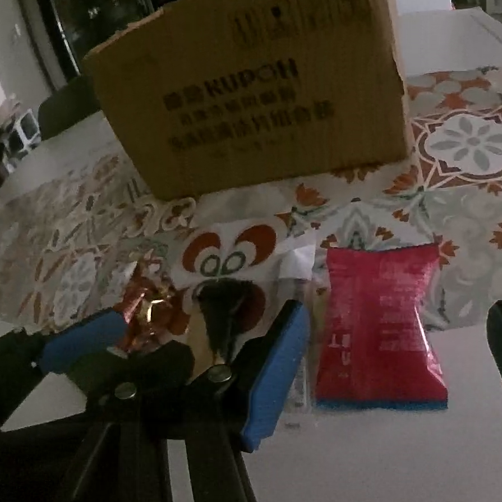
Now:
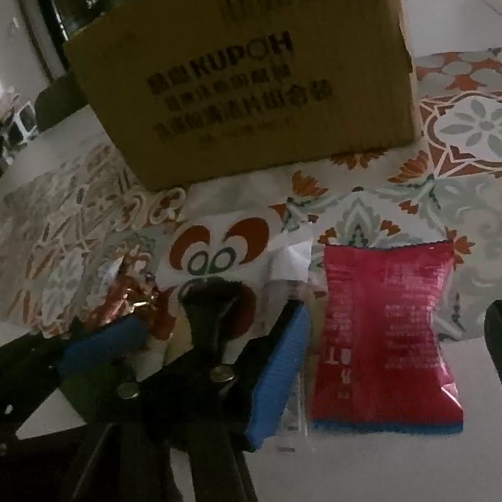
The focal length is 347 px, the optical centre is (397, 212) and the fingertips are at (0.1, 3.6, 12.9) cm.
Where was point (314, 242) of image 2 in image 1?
[317, 246]
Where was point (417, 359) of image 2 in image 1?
[406, 342]
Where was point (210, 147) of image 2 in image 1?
[220, 160]
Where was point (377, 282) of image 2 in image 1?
[372, 278]
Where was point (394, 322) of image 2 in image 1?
[386, 311]
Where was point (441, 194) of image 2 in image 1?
[429, 204]
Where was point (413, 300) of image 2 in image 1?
[403, 293]
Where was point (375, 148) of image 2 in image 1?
[371, 163]
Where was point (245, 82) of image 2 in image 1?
[254, 102]
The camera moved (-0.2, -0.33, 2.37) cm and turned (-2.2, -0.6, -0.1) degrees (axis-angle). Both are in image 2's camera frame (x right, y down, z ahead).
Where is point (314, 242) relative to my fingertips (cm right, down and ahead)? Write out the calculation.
Match in image 1: (317, 246)
Lens distortion: too large to triangulate
Estimated depth ≈ 18.3 cm
Right of the camera = (x - centre x) × depth / focal length = (314 - 397) × 18.3 / 347 = -4.4 cm
Down from the camera = (y - centre y) × depth / focal length = (242 - 212) × 18.3 / 347 = 1.6 cm
From the fingertips = (right, down, depth) - fingertips = (-4.4, 1.6, 18.3) - (0.1, 3.6, 12.9) = (-4.5, -2.0, 5.4) cm
Between the fingers? no
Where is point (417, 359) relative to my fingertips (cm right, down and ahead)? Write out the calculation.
Match in image 1: (406, 342)
Lens distortion: small
Without the rotation = (406, 342) rotated by (2.2, 0.6, 0.1) degrees = (409, 327)
Parallax in y = 327 - 359 = -32 px
Pixels from centre = 327 - 212 = 115 px
Depth = (focal length × move down - pixels from centre × move ahead) / parallax = (347 × (-0.33) - 115 × 2.37) / (-32) = (-114.51 - 272.55) / (-32) = -387.06 / (-32) = 12.1 cm
Right of the camera ≈ 0.7 cm
Down from the camera ≈ 5.5 cm
From the fingertips = (right, down, depth) - fingertips = (0.7, 5.5, 12.1) - (0.1, 3.6, 12.9) = (0.6, 1.9, -0.8) cm
Between the fingers? maybe
